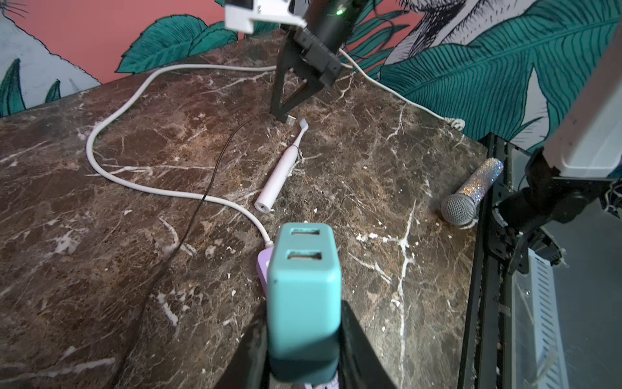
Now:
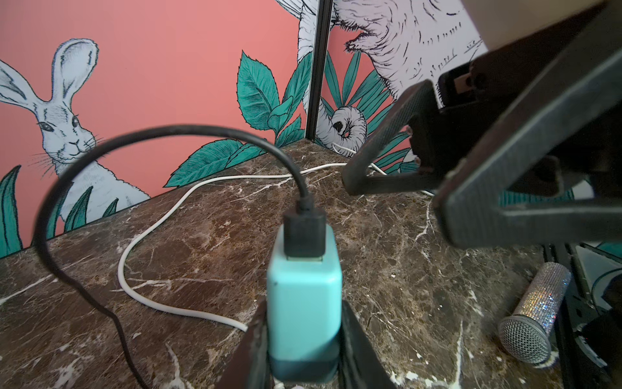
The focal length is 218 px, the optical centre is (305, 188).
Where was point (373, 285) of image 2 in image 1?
[348, 174]
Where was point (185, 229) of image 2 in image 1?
[155, 119]
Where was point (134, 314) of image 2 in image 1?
[119, 195]
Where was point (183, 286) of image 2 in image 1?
[165, 172]
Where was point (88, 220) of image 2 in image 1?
[28, 104]
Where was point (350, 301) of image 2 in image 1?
[328, 187]
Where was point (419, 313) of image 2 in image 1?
[383, 195]
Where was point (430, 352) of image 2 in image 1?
[389, 221]
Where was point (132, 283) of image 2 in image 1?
[109, 169]
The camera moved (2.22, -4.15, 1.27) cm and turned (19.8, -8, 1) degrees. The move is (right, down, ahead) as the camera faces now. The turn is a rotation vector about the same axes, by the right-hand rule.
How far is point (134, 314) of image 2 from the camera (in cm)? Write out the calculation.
Same point in image 1: (119, 195)
Lens distortion: small, but non-square pixels can throw off triangulation
Depth ~ 29.6 cm
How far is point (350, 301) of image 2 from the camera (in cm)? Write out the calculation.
Same point in image 1: (328, 187)
Lens distortion: small, but non-square pixels can throw off triangulation
Depth ~ 34.3 cm
